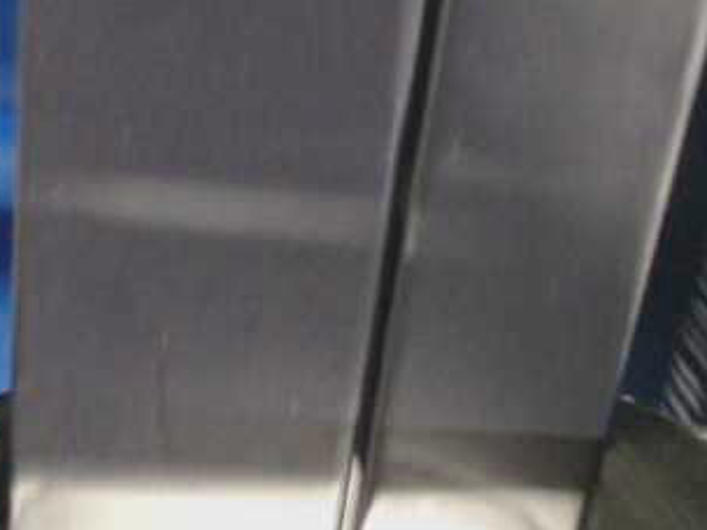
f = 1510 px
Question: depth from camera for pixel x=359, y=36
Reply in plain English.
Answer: The camera depth at pixel x=359, y=36 is 11.8 cm.

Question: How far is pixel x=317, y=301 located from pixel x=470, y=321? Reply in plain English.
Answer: From pixel x=317, y=301 to pixel x=470, y=321 it is 1.3 cm.

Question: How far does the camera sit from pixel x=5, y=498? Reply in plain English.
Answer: The camera sees pixel x=5, y=498 at a depth of 14.2 cm.

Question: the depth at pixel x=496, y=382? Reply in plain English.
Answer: Pixel x=496, y=382 is at a depth of 13.2 cm.

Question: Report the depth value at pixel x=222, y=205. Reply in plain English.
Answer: Pixel x=222, y=205 is at a depth of 12.4 cm.

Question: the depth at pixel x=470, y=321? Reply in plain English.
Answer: The distance between the lens and pixel x=470, y=321 is 12.9 cm.

